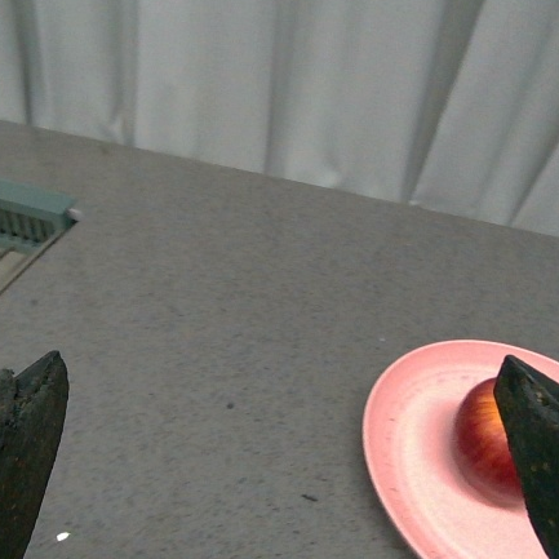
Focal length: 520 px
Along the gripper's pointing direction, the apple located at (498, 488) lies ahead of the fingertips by 14.0 cm.
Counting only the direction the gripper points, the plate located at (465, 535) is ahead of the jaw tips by 13.0 cm.
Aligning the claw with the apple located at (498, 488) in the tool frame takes 16.5 cm to the right and 21.9 cm down.
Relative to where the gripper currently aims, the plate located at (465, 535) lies 14.7 cm to the right and 25.3 cm down.
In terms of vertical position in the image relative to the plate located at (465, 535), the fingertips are further up.
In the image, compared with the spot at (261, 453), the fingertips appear higher.
